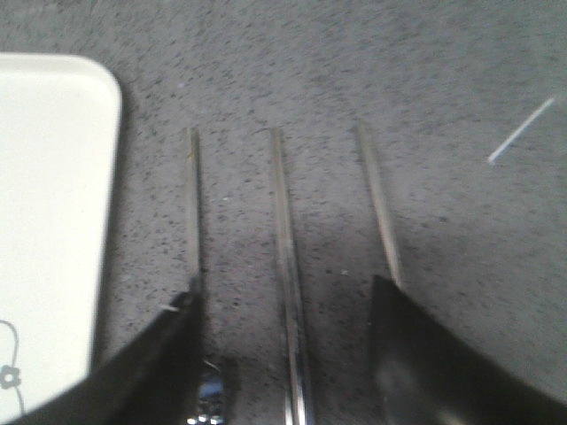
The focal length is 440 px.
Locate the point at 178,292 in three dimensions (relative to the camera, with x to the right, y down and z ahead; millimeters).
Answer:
(-56, 49, 237)

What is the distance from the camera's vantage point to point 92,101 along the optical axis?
273 millimetres

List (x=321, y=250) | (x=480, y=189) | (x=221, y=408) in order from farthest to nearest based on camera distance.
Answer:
(x=480, y=189) → (x=321, y=250) → (x=221, y=408)

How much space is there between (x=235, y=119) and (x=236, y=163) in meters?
0.032

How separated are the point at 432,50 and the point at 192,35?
170 millimetres

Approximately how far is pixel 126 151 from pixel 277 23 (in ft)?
0.463

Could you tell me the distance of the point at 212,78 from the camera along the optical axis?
290 mm

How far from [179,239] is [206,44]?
139 millimetres

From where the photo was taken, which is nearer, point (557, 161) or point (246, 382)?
point (246, 382)

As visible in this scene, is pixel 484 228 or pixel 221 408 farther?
pixel 484 228

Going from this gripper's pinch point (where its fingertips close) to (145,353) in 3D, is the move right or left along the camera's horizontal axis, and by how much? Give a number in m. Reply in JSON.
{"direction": "left", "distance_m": 0.028}

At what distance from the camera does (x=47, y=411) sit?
6.5 centimetres

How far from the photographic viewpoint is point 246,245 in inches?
9.87

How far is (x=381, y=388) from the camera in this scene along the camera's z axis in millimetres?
104

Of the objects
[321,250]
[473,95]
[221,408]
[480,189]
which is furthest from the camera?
[473,95]

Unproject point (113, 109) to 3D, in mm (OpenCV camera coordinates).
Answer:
(-102, -57, 267)

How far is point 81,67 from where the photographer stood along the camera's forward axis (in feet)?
0.887

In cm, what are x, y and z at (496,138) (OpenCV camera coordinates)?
(14.3, -4.2, 29.2)

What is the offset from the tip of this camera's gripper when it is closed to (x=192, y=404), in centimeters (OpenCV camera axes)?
(-2.4, 1.5, -1.4)

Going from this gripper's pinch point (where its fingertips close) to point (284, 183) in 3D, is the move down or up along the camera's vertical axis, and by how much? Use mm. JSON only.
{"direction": "up", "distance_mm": 43}

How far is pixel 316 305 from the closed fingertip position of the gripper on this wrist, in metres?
0.129

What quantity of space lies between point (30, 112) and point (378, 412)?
0.859 ft

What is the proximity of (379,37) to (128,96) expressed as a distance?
17.9cm

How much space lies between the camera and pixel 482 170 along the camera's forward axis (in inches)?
11.11

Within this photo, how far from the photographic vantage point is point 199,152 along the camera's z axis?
26.9cm

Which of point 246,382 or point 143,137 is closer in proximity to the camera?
point 246,382

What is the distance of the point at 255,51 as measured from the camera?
0.301m
